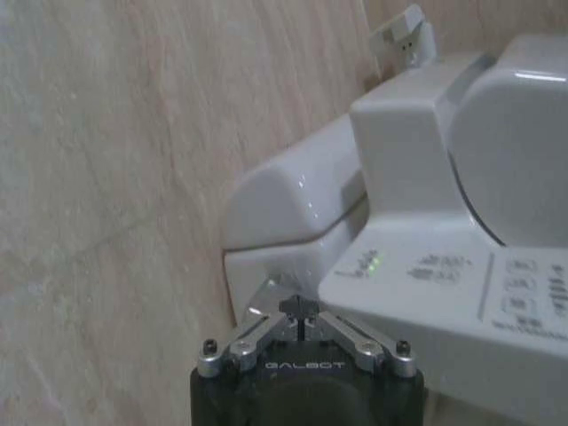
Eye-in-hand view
<question>Taking depth into account, what's the distance between the surface at [242, 371] and the surface at [258, 329] in mm? Tell me briefly.</question>
<answer>About 24 millimeters apart.</answer>
<question>Report the point-to-point distance between the surface at [233, 373] and the surface at [302, 332]. (in mm) Tell me briefly.</question>
<answer>Straight line: 47 millimeters.</answer>
<question>Quick one: depth of the surface at [271, 337] in mm? Answer in a sentence.</question>
<answer>The camera is 142 millimeters from the surface at [271, 337].</answer>
<question>Please estimate how far the surface at [299, 324] lies from the surface at [271, 337]. (in mm) Tell me briefly.</question>
<answer>Estimated: 21 millimeters.</answer>
